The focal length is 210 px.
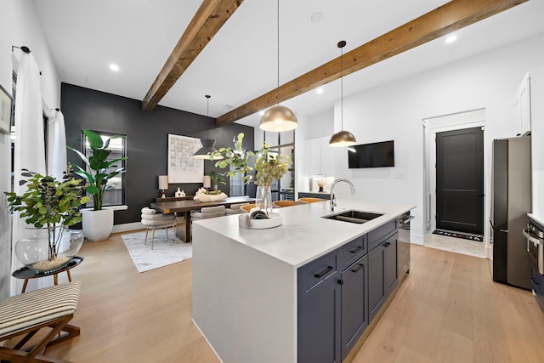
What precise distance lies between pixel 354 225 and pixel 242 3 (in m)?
2.55

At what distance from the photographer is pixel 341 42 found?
2.94 m

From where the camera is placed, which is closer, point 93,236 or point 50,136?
point 50,136

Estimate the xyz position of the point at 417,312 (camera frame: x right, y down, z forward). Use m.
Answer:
(1.38, 1.24, 1.97)

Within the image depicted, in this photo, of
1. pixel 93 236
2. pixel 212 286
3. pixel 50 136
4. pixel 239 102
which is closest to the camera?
pixel 212 286

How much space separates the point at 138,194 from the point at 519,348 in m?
6.29

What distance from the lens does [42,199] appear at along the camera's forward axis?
66.7 inches

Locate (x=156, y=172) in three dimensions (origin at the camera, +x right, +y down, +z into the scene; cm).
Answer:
(-296, -24, 535)

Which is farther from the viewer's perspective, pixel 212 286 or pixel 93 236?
pixel 93 236

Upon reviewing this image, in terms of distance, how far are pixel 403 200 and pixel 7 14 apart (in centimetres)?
555

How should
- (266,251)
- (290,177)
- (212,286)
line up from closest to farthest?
(266,251) → (212,286) → (290,177)

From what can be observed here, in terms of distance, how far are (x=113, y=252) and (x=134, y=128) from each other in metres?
2.96

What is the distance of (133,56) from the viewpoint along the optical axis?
10.8 feet

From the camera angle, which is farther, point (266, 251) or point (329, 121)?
point (329, 121)

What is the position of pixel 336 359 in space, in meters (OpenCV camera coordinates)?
(0.38, 1.06, 1.25)

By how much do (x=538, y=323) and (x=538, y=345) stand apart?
38cm

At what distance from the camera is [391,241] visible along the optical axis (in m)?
2.04

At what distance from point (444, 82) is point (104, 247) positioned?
21.8ft

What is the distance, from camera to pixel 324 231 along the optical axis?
1486mm

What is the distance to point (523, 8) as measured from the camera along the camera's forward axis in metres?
2.36

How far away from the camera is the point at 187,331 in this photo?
174 cm

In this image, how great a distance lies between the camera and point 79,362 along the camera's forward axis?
4.71 ft

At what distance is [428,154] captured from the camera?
465cm
